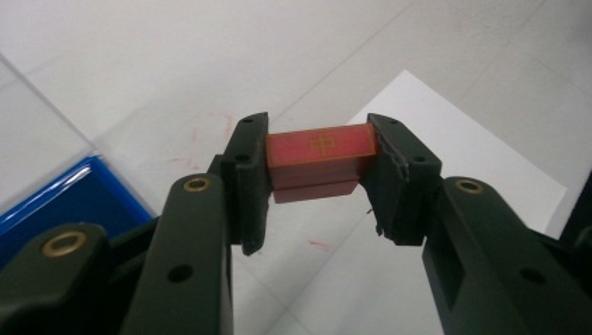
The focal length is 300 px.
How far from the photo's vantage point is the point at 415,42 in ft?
0.880

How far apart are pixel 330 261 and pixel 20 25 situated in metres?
0.292

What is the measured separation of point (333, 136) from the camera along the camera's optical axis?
9.9 cm

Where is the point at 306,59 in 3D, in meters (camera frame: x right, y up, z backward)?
(0.008, 0.089, -0.249)

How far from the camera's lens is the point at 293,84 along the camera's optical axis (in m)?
0.237

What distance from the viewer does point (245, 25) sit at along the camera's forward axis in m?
0.258

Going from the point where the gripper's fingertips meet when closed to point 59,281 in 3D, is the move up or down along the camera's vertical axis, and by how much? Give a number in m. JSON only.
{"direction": "down", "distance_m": 0.024}

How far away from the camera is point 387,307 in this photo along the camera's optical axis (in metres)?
0.177

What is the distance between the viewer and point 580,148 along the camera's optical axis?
24.0 centimetres

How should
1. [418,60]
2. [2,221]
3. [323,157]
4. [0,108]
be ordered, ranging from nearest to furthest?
[323,157]
[2,221]
[0,108]
[418,60]

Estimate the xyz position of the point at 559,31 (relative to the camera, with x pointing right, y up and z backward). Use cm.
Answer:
(25.8, 13.4, -29.5)

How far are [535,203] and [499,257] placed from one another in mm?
207

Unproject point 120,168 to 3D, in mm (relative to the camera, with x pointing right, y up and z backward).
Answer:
(-114, 0, -197)

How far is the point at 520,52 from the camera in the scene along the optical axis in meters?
0.277

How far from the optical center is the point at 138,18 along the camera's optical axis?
0.249 m

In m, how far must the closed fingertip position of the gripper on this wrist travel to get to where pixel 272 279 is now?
0.102

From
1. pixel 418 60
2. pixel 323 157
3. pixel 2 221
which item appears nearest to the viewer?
pixel 323 157

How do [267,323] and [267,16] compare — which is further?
[267,16]

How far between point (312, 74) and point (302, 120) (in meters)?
0.044

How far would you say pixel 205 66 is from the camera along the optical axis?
236mm

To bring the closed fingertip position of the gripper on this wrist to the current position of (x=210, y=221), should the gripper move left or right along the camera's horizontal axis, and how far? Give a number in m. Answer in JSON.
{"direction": "left", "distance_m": 0.023}

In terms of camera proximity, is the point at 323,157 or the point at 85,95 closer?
the point at 323,157

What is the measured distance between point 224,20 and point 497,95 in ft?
0.788

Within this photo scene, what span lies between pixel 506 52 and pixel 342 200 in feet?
0.716

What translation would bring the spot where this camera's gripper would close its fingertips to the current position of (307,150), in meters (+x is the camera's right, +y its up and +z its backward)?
(-0.001, 0.001, 0.011)

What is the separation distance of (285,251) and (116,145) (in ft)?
0.437
